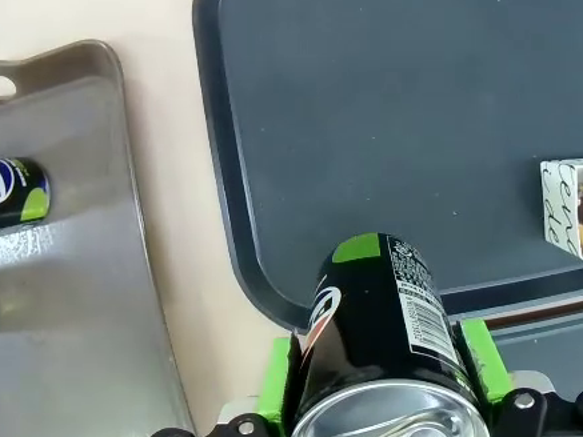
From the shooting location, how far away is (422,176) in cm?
28.7

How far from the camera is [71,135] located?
1.022ft

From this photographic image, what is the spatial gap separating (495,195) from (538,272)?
0.061 meters

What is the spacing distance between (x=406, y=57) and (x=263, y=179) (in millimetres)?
116

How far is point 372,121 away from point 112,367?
0.840 feet

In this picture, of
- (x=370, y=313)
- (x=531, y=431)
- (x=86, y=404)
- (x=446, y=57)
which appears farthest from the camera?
(x=86, y=404)

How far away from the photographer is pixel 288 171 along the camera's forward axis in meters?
0.296

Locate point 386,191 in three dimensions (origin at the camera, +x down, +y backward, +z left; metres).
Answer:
(-0.017, -0.291, -0.058)

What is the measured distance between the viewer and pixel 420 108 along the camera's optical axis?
28.0 centimetres

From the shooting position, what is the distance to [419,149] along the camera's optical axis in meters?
0.284

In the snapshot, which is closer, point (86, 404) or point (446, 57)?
point (446, 57)

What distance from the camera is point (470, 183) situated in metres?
0.283

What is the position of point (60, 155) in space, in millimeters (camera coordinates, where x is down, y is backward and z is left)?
(-45, -315, 165)

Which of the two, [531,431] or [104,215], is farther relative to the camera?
[104,215]

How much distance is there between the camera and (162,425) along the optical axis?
0.339m

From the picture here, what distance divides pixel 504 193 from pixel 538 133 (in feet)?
0.147

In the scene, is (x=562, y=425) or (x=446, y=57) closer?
(x=562, y=425)

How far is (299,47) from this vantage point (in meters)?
0.284

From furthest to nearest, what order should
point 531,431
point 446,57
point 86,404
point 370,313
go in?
point 86,404 → point 446,57 → point 370,313 → point 531,431

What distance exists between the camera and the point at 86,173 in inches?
12.36

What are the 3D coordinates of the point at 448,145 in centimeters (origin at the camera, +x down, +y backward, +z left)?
(-4.5, -28.1, -9.6)

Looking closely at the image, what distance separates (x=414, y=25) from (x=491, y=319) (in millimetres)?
197

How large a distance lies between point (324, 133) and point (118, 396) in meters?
0.249
